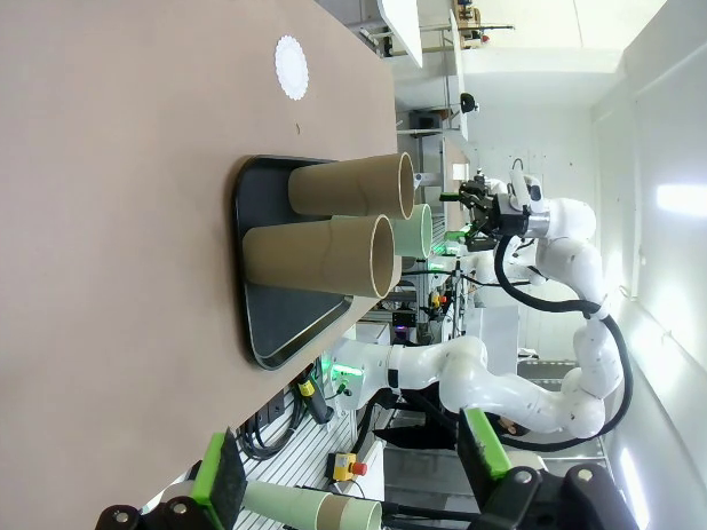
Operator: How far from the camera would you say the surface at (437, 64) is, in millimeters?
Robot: I'd say 3758 millimeters.
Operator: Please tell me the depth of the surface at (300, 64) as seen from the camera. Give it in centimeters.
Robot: That's 57.1 centimeters.
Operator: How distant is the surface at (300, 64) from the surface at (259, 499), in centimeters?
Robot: I'd say 72.7 centimeters.
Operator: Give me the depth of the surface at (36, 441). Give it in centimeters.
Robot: Somewhere near 20.2 centimeters.
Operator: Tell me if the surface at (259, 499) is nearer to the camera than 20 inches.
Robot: No
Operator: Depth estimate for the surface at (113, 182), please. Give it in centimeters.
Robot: 27.8 centimeters.
